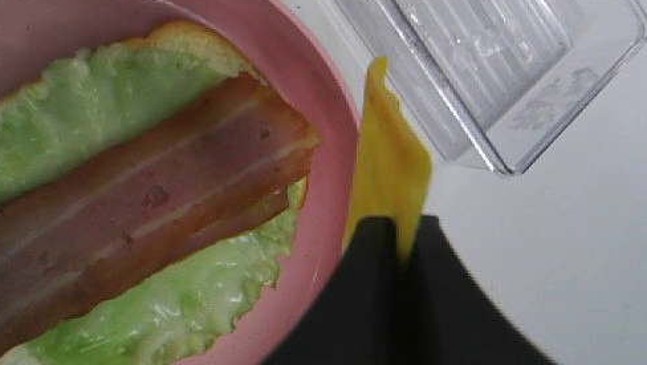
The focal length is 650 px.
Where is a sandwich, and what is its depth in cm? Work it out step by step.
Location: (141, 174)
Edges: (33, 82), (210, 346)
Size in pixels = sqrt((210 - 33)^2 + (346 - 82)^2) = 318 px
True size: about 11.4 cm
Depth = focal length * true size / size in pixels = 650 * 11.4 / 318 = 23.3 cm
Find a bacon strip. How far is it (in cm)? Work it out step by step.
Location: (76, 240)
Edges: (95, 157), (155, 270)
Size in pixels = sqrt((155 - 95)^2 + (270 - 157)^2) = 128 px
True size: about 4.5 cm
Depth = focal length * true size / size in pixels = 650 * 4.5 / 128 = 22.9 cm
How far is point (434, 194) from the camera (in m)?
0.338
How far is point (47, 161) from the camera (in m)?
0.227
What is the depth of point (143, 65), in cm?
24.8
